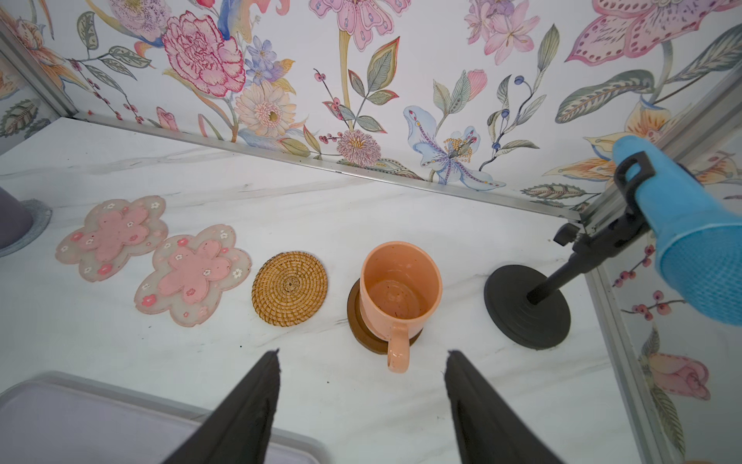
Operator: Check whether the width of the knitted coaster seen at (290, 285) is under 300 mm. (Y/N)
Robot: Y.
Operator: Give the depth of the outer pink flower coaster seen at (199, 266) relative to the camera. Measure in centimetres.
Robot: Approx. 39.7 cm.
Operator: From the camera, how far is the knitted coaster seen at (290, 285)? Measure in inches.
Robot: Approx. 15.0 in.
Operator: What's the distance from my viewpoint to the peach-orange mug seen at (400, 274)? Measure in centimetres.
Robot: Approx. 35.4 cm.
